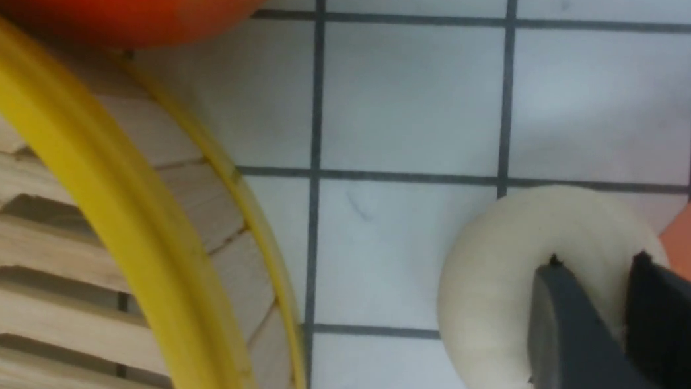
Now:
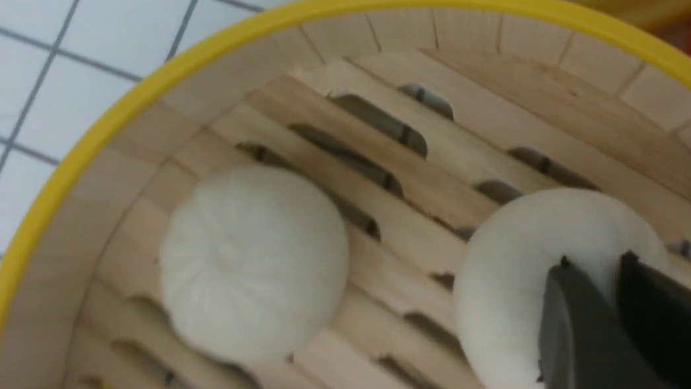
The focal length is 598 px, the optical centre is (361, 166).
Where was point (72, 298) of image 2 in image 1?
out of view
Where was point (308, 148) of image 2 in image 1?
out of view
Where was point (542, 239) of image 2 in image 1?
moved
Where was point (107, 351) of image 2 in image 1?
out of view
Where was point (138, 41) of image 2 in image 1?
out of view
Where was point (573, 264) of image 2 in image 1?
on the gripper
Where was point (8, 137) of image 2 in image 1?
out of view
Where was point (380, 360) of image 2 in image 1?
out of view
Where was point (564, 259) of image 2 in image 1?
on the gripper
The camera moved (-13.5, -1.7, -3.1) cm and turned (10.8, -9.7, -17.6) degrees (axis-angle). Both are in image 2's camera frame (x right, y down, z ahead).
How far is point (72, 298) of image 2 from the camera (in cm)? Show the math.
Same point in image 1: out of view, so can't triangulate
Estimated depth ≈ 18.1 cm
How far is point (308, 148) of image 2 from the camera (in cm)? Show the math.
Same point in image 1: out of view, so can't triangulate
Estimated depth ≈ 19.1 cm
